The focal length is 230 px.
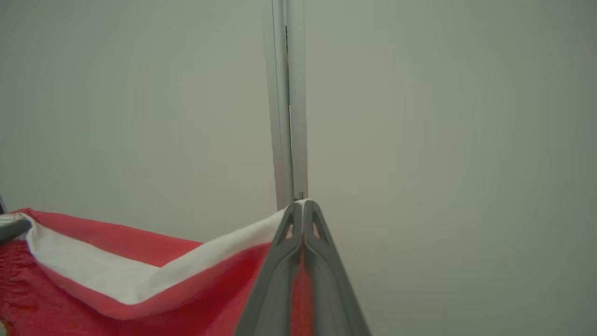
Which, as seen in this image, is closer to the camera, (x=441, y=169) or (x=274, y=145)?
(x=441, y=169)

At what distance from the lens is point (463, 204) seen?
1.300 ft

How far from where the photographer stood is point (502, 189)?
37.4 centimetres

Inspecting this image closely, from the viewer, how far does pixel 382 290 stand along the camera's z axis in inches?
19.22

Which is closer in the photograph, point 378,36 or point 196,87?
point 378,36

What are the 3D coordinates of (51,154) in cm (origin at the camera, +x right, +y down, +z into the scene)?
(-68.8, -8.8, 61.7)

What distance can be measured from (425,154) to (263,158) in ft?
0.989

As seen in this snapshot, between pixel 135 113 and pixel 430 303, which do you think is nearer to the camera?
pixel 430 303

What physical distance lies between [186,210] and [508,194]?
2.138ft

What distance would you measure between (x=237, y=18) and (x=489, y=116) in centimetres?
45.4

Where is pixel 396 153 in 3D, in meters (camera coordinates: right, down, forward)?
(0.171, -0.057, 0.400)

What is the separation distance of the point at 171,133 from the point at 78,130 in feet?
0.943

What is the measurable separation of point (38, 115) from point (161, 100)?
416 mm

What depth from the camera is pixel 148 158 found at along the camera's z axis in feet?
1.787

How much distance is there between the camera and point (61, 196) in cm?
65.8

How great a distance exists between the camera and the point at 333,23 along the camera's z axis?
366mm

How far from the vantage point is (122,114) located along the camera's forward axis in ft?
1.723

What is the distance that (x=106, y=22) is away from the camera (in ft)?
1.531

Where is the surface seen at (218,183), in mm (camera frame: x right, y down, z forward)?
(-178, -6, 520)

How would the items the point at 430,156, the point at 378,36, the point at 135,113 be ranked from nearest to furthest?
the point at 378,36, the point at 430,156, the point at 135,113

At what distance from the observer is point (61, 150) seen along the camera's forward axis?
0.603 m

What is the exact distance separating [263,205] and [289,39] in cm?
32.3

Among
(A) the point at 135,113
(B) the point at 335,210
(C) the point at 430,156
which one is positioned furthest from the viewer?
(A) the point at 135,113
